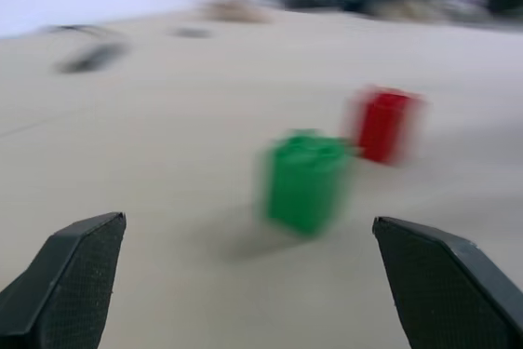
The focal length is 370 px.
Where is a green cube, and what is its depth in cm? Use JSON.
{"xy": [306, 165], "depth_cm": 17.4}
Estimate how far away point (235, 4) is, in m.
0.882
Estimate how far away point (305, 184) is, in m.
0.177
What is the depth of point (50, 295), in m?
0.061
